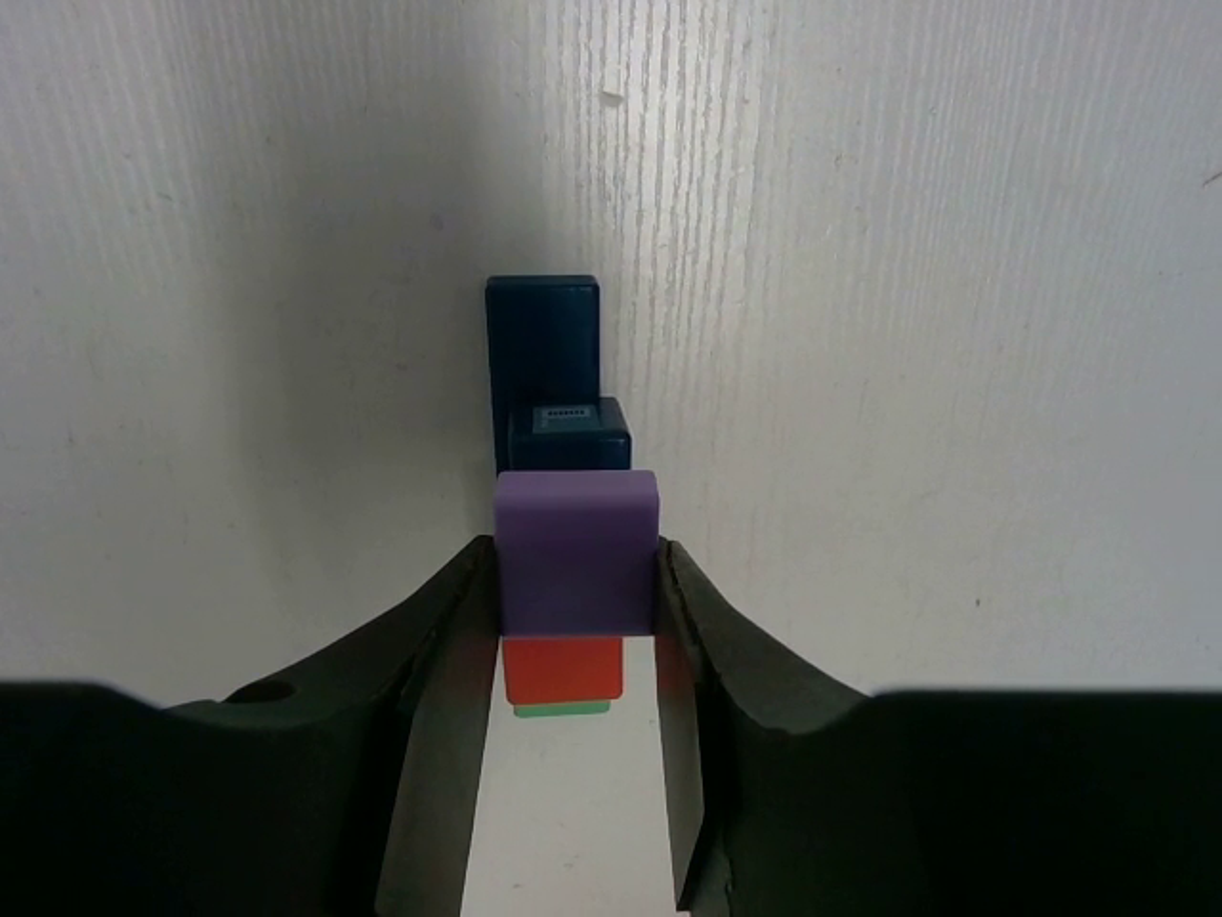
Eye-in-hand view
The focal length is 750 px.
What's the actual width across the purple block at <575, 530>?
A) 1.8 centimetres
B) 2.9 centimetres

B

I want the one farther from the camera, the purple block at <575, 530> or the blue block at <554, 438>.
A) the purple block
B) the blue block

B

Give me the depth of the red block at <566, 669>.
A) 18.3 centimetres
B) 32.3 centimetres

A

